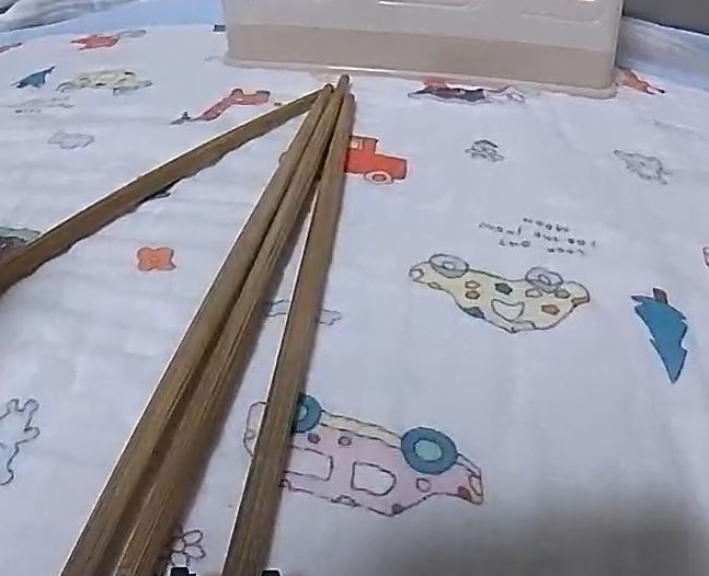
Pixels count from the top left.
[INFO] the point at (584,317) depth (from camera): 0.182 metres
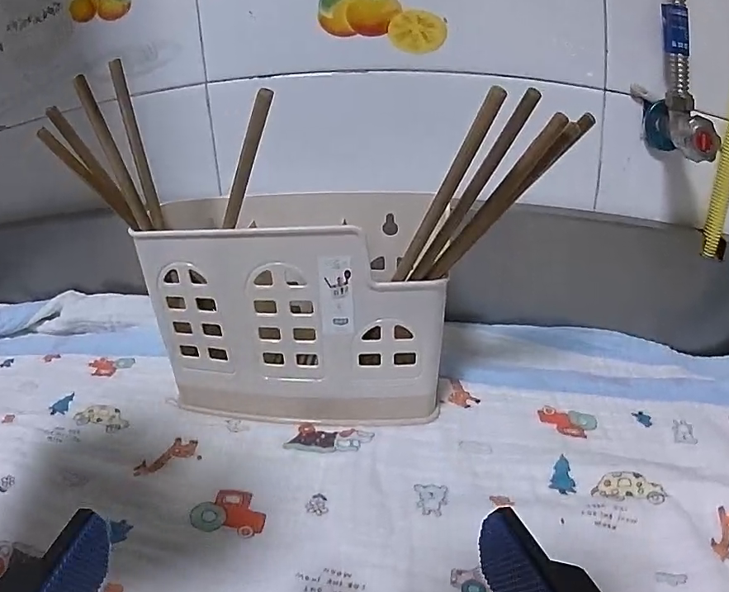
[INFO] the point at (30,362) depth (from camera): 0.407 metres
